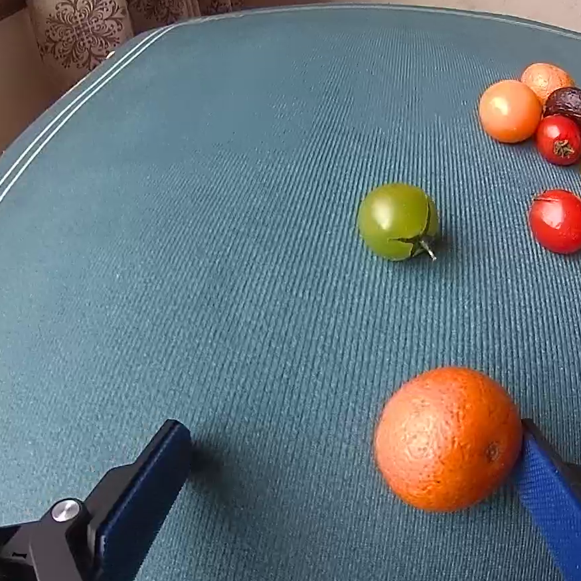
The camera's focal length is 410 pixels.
To get the dark avocado over to the smooth orange fruit seen at x=447, y=439, would it have to go right or left in the image?
[a] right
[b] left
=> [b] left
In relation to the dark avocado, is the green fruit seen at x=396, y=214 right or left in the image?
[a] right
[b] left
=> [b] left
In terms of width, is the green fruit seen at x=396, y=214 larger than 2 inches?
[a] No
[b] Yes
=> [a] No
